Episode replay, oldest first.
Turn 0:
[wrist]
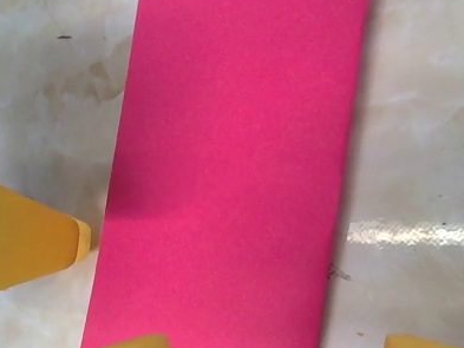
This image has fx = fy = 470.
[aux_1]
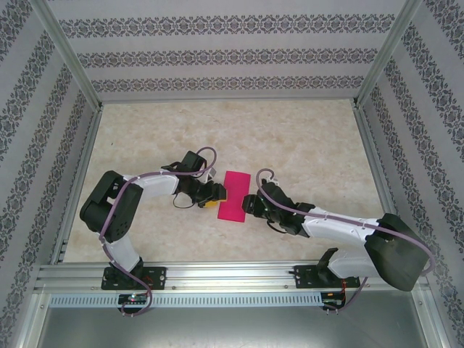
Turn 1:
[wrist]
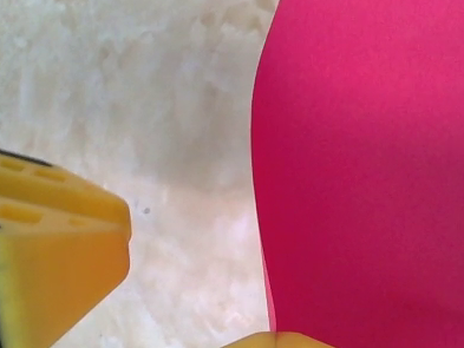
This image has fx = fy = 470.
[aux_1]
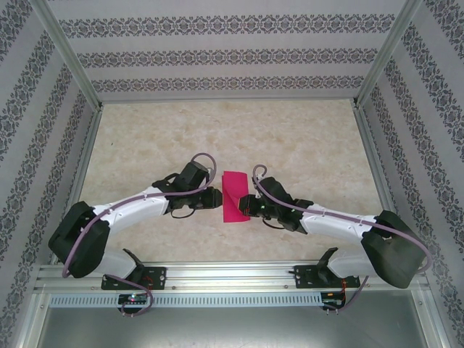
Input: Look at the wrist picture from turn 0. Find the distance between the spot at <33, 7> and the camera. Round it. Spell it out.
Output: twenty-six centimetres
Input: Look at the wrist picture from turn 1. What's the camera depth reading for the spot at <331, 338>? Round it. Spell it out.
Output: sixteen centimetres
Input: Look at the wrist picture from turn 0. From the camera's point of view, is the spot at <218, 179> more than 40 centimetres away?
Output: no
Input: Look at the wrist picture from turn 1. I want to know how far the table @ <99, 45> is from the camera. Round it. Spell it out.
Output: twenty-nine centimetres
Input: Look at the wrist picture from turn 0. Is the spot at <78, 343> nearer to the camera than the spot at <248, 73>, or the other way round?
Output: the spot at <248, 73>
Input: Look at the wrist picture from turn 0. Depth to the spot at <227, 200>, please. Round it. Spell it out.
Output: sixteen centimetres
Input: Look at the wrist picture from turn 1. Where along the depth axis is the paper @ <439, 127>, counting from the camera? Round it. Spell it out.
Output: fourteen centimetres
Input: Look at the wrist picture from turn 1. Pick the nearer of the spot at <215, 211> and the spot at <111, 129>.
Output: the spot at <215, 211>
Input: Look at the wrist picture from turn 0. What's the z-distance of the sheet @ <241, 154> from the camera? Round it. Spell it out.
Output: sixteen centimetres
